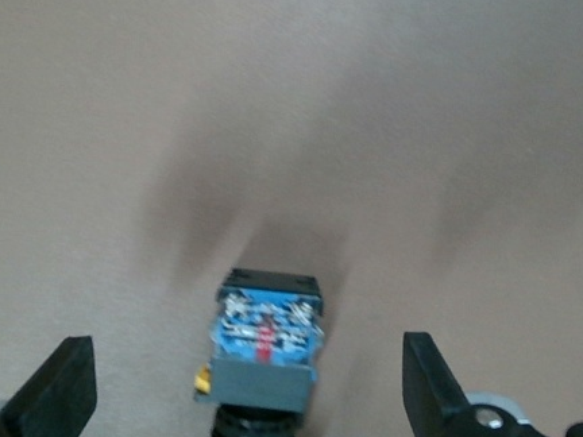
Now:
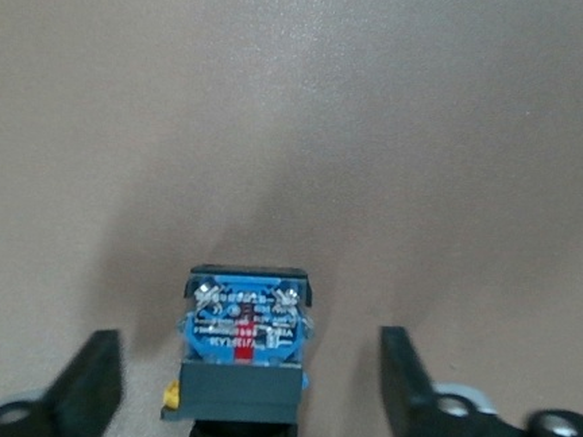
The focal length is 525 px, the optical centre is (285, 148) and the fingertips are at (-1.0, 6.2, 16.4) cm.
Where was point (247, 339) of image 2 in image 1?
[266, 343]
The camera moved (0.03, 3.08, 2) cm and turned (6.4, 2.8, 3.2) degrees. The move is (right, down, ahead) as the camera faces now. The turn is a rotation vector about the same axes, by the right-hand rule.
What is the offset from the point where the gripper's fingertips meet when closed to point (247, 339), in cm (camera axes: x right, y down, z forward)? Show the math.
Same point in image 1: (266, 343)
Lens distortion: small
Without the rotation = (266, 343) rotated by (-6.4, -2.8, -3.2) degrees = (252, 415)
Parallax in y = 415 - 339 = 76 px
Pixels from centre = 415 - 148 = 267 px
Depth = (focal length · move down - pixels from centre · move ahead) / parallax = (525 · 3.08 - 267 · 2) / 76 = (1617 - 534) / 76 = 1083 / 76 = 14.2 cm
Right of the camera = (x - centre x) · depth / focal length = (247 - 285) · 14.2 / 525 = -1.0 cm
Down from the camera = (y - centre y) · depth / focal length = (339 - 148) · 14.2 / 525 = 5.2 cm
From the fingertips = (right, down, depth) - fingertips = (-1.0, 5.2, 14.2) - (-1.0, 6.2, 16.4) = (0.0, -1.0, -2.2) cm
Between the fingers? maybe
